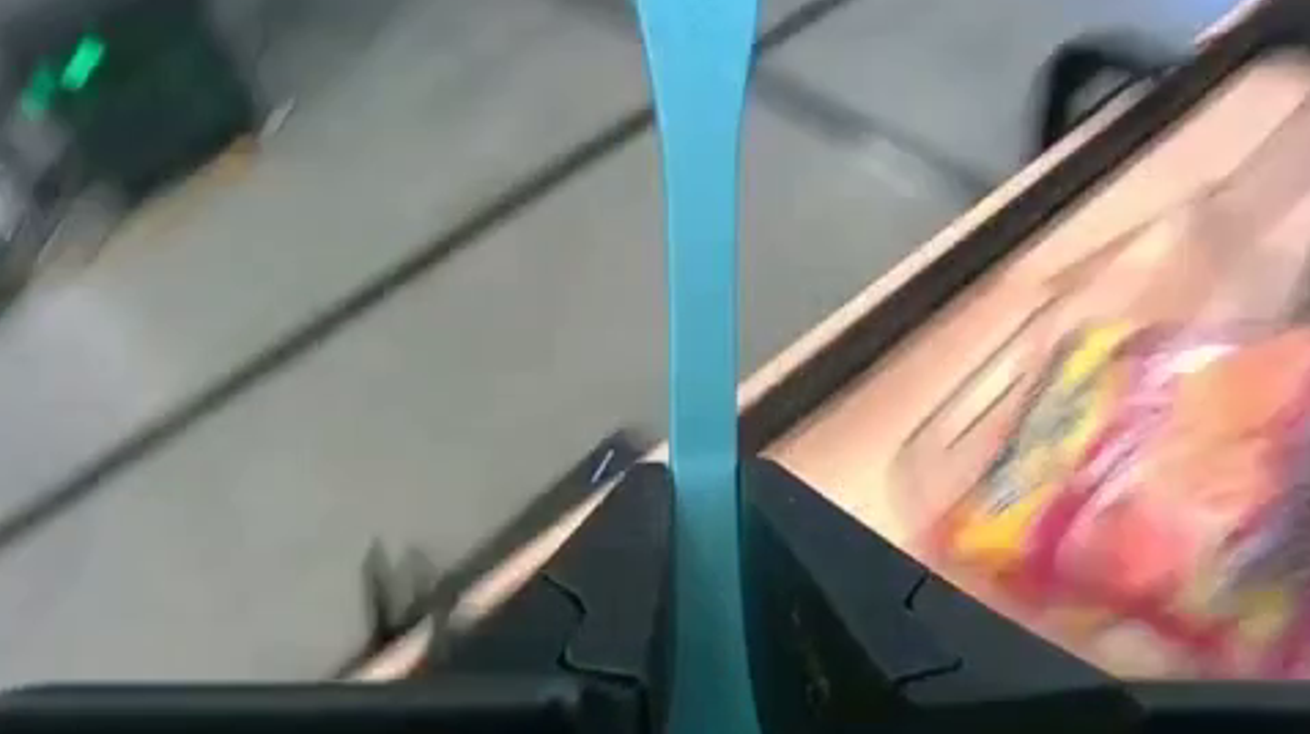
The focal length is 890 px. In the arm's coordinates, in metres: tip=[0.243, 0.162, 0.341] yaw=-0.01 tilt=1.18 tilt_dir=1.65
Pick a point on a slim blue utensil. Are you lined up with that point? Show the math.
Slim blue utensil: at (694, 176)
Where the gripper would land if lowered straight down: (713, 503)
Offset right in the picture ~ 0.004 m
Offset up in the picture ~ 0.030 m
Picture right, in the arm's axes = (cos(yaw), sin(yaw)) = (cos(-0.01), sin(-0.01)) = (1.000, -0.010)
Picture up, in the arm's axes = (-sin(yaw), cos(yaw)) = (0.010, 1.000)
Move = offset right * picture right + offset up * picture up = 0.004 * (1.000, -0.010) + 0.030 * (0.010, 1.000) = (0.004, 0.030) m
Goal = tip + move = (0.243, 0.162) + (0.004, 0.030) = (0.247, 0.192) m
Length of the move = sqrt(0.004**2 + 0.030**2) = 0.030 m
Lined up (within 0.02 m)? 0.030 >= 0.02, so no
